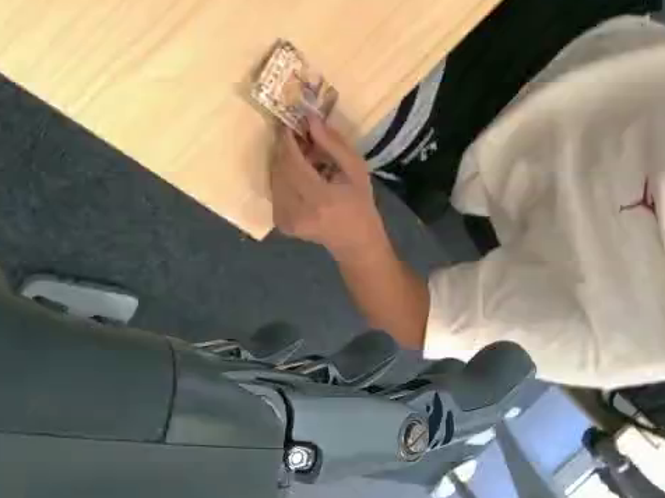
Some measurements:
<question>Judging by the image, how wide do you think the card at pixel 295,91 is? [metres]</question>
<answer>around 0.051 metres</answer>
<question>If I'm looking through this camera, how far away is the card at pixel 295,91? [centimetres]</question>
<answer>around 51.0 centimetres</answer>
